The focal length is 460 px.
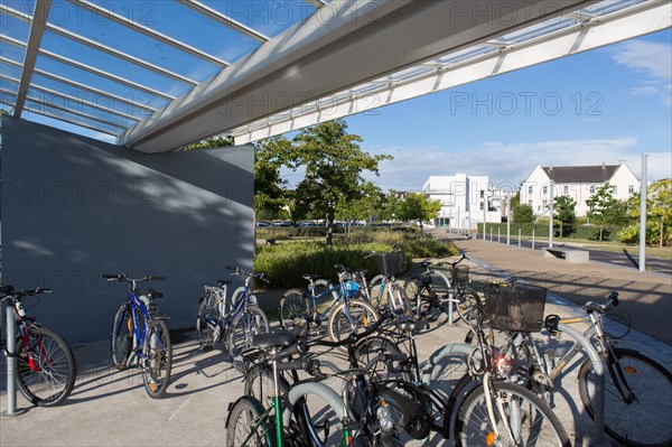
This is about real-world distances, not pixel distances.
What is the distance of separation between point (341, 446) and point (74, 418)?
8.58 ft

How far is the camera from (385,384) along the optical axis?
270 centimetres

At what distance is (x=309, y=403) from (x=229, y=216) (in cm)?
510

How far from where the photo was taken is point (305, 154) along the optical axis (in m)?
20.1

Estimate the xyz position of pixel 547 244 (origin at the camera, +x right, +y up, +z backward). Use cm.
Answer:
(1608, -162, -3519)

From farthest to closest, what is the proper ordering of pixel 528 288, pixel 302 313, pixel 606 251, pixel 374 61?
pixel 606 251
pixel 302 313
pixel 374 61
pixel 528 288

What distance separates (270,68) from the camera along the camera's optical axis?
13.3 feet

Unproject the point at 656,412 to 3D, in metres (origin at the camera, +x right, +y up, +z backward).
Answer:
(2.58, -1.52, -3.71)

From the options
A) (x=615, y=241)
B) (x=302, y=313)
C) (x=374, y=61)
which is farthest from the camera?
(x=615, y=241)

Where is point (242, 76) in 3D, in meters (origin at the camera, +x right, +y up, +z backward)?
(-0.88, 1.38, -4.34)

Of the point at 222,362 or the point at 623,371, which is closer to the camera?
the point at 623,371

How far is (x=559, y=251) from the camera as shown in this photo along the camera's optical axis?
2016cm

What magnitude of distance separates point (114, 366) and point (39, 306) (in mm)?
1575

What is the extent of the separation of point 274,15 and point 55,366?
3.77 metres

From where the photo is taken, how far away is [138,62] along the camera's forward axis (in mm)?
5000

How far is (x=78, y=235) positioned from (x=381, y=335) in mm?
4862

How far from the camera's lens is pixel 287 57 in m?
3.82

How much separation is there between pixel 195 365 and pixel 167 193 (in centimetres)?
303

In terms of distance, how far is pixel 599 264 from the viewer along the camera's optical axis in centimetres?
1786

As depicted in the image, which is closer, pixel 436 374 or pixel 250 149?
pixel 436 374

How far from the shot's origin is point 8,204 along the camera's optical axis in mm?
5695

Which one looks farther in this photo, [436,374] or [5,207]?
[5,207]

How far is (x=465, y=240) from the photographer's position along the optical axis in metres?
39.2
